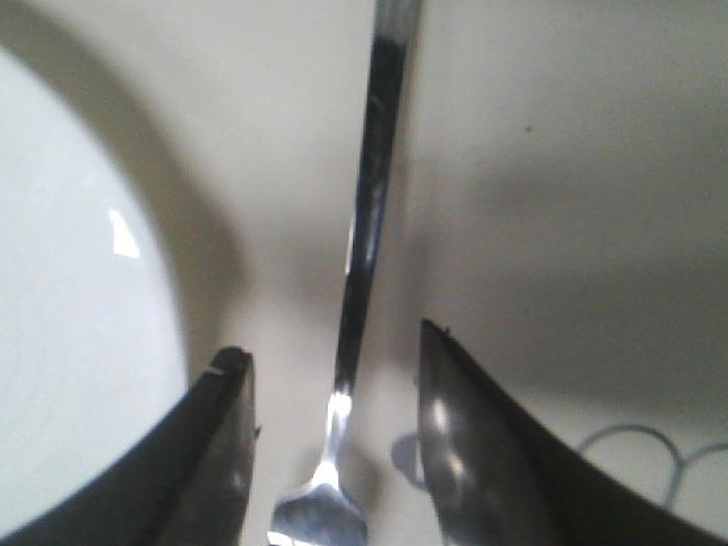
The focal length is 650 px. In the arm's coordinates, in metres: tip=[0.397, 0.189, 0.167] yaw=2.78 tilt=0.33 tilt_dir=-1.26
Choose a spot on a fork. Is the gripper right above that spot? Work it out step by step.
Fork: pixel (312, 516)
Going straight down, the gripper lands at: (380, 322)
Gap right in the image ≈ -0.017 m
Gap up in the image ≈ -0.046 m
Image right, in the arm's axes = (cos(yaw), sin(yaw)) = (cos(2.78), sin(2.78)) = (-0.935, 0.354)
Image up, in the arm's axes = (-sin(yaw), cos(yaw)) = (-0.354, -0.935)
Move = gap right × image right + gap up × image up = -0.017 × (-0.935, 0.354) + (-0.046) × (-0.354, -0.935) = (0.032, 0.037) m
Goal = tip + move = (0.397, 0.189) + (0.032, 0.037) = (0.429, 0.226) m
Distance to move = √(0.032² + 0.037²) = 0.049 m
Lined up (within 0.02 m)? 0.049 ≥ 0.02, so no
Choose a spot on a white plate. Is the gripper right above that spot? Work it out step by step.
White plate: pixel (49, 355)
Going straight down, the gripper lands at: (380, 322)
Gap right in the image ≈ -0.090 m
Gap up in the image ≈ -0.011 m
Image right, in the arm's axes = (cos(yaw), sin(yaw)) = (cos(2.78), sin(2.78)) = (-0.935, 0.354)
Image up, in the arm's axes = (-sin(yaw), cos(yaw)) = (-0.354, -0.935)
Move = gap right × image right + gap up × image up = -0.090 × (-0.935, 0.354) + (-0.011) × (-0.354, -0.935) = (0.088, -0.022) m
Goal = tip + move = (0.397, 0.189) + (0.088, -0.022) = (0.485, 0.167) m
Distance to move = √(0.088² + (-0.022)²) = 0.091 m
Lined up (within 0.02 m)? 0.091 ≥ 0.02, so no
